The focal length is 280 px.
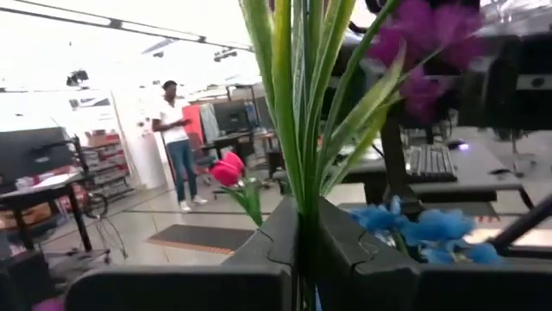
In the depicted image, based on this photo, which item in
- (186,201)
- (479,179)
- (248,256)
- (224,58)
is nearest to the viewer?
(248,256)

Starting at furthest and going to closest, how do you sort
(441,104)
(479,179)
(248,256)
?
1. (479,179)
2. (441,104)
3. (248,256)

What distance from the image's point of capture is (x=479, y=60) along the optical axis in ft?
0.628

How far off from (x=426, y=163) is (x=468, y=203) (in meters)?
0.212

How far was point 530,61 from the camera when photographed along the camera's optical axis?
0.593 ft

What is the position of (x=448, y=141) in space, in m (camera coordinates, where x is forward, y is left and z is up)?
(1.340, -0.823, 0.082)

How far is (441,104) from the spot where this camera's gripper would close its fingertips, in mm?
168

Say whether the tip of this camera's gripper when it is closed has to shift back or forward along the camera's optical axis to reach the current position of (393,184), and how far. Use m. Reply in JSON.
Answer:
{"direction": "forward", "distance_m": 0.491}

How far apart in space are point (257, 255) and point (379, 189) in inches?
37.68

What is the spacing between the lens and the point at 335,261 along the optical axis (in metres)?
0.067

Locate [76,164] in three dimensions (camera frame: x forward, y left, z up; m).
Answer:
(2.843, 2.076, -0.064)

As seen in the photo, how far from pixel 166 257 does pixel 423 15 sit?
9.976ft

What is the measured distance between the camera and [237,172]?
47.1 cm

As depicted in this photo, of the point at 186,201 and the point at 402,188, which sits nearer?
the point at 402,188

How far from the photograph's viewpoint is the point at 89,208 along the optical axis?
3037 mm

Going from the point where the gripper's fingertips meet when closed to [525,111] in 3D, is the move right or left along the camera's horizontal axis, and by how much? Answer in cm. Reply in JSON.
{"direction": "right", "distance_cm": 15.6}

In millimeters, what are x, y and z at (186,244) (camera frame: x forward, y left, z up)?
(2992, 985, -919)

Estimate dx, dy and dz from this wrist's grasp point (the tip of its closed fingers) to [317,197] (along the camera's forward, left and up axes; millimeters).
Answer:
(-9, -4, 5)

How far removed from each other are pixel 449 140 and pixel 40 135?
328.4 centimetres

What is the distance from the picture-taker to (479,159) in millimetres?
1010

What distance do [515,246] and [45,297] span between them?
274.6 cm

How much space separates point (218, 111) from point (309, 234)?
413.4 cm

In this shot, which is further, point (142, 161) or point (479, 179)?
point (142, 161)

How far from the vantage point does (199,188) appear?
5.144 metres

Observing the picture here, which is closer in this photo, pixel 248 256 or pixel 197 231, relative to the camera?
pixel 248 256

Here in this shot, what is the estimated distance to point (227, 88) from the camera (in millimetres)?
5095

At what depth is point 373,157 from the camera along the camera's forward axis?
3.333 feet
